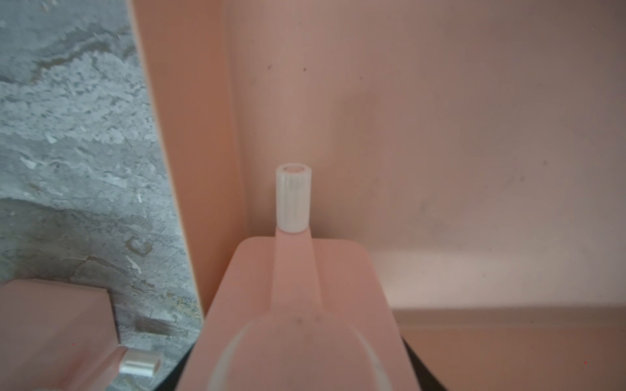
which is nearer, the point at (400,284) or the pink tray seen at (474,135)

the pink tray seen at (474,135)

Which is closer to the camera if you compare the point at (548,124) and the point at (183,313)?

That would be the point at (548,124).

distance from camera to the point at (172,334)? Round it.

Close to 15 cm.

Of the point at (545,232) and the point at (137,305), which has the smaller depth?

It looks like the point at (545,232) is nearer.

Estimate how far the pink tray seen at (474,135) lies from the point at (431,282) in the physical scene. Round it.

Roughly 7 cm.

